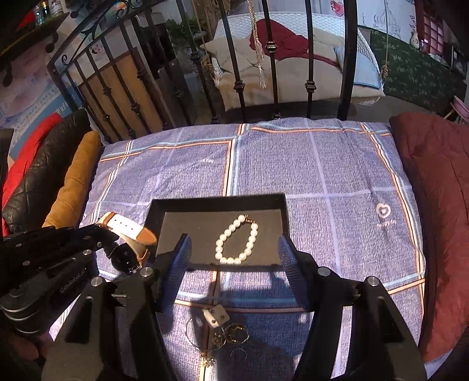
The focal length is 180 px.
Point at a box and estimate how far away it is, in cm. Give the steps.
Pixel: (202, 219)
Edge pixels: (215, 197), (218, 270)
Apparent size = sqrt((218 - 215)^2 + (270 - 197)^2) = 73 px
Actual size ≈ 10.1 cm
Distance from the camera = focal length * actual size / apparent size = 180 * 10.1 / 73 = 24.9 cm
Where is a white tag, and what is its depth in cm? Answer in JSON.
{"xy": [217, 316], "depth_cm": 18.5}
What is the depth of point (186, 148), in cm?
38.2
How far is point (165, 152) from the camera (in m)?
0.388
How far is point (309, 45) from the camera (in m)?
0.347
